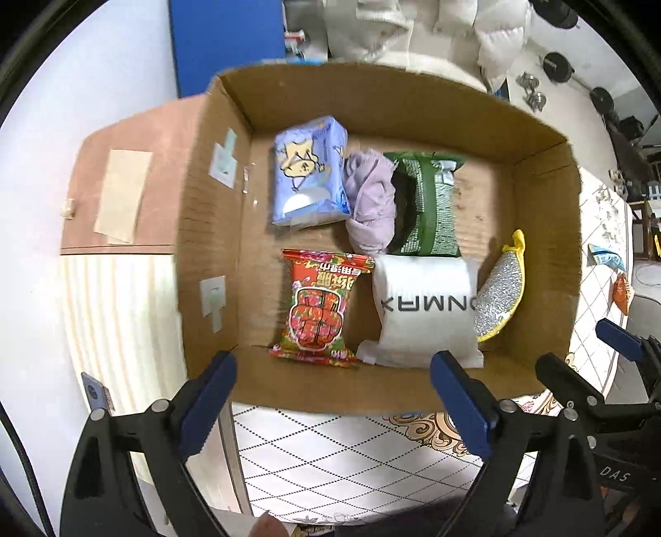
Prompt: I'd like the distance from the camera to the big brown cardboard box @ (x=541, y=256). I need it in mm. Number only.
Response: 201

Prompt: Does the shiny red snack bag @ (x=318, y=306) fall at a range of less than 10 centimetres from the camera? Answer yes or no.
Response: no

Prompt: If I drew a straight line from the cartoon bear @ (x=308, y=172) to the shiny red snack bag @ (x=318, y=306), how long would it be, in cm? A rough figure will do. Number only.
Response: 12

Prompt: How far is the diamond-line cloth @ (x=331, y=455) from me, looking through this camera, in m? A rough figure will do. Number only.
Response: 0.28

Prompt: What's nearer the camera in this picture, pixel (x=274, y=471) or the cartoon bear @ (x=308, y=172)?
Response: cartoon bear @ (x=308, y=172)

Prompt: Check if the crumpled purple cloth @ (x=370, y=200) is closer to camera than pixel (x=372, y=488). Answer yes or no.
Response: yes

